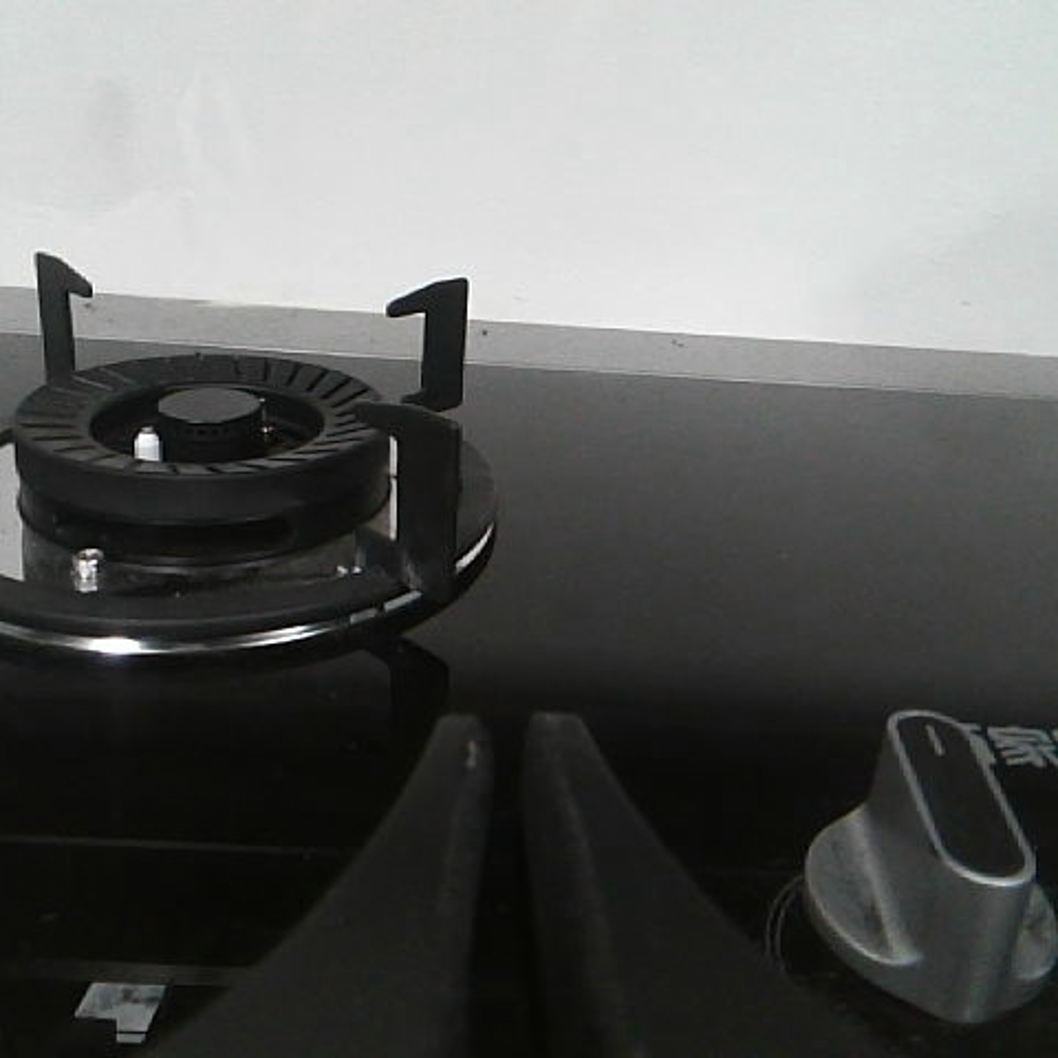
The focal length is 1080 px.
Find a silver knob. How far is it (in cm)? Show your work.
Pixel: (935, 871)
Edge pixels: (881, 988), (1003, 792)
Size in the image = √((1003 − 881)² + (988 − 792)²) = 231 px
Real size ≈ 3.9 cm
Distance from the camera = focal length × real size ÷ size in the image = 1080 × 3.9 ÷ 231 = 18.2 cm
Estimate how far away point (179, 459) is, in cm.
30.9
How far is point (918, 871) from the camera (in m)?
0.18
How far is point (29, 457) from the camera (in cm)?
29.5
